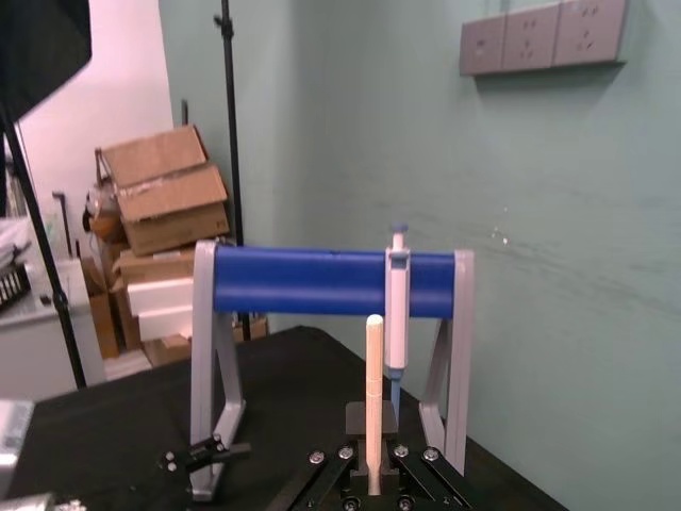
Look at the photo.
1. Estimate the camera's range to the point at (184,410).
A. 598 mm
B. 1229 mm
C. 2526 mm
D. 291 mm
A
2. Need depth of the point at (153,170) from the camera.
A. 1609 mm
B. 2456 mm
A
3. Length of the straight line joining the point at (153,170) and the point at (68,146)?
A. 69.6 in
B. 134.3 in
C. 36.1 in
C
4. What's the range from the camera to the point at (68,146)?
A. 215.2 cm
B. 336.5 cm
A
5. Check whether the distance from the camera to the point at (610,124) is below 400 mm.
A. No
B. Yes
A
